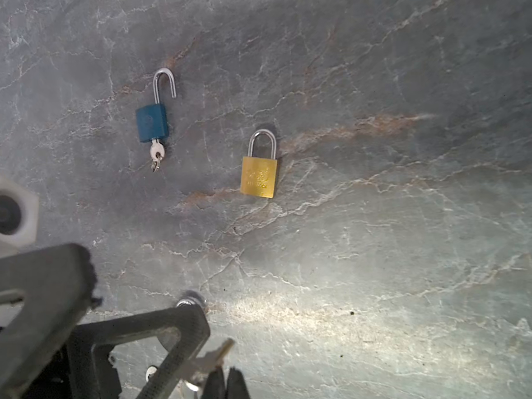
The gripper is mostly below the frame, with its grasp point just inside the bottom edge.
how much to move the arm left or right and up or down so it lines up with the blue padlock @ 151,116
Report lengths in m. Use a full sentence.
Answer: To point right at the blue padlock @ 151,116, I need to shift 0.055 meters left and 0.044 meters up.
how much to move the arm left or right and up or down so it lines up with the gold padlock @ 259,169
Report lengths in m. Use a full sentence.
Answer: To point right at the gold padlock @ 259,169, I need to shift 0.027 meters right and 0.021 meters up.
What is the forward (approach-axis) distance from the jaw tips to the blue padlock @ 151,116 in m? Use a full sentence.
Answer: The fingertips would draw level with the blue padlock @ 151,116 after a forward move of 0.189 meters.
Does the TCP fall short of the gold padlock @ 259,169 after 0.11 meters along its heading? Reply YES or NO.
Answer: YES
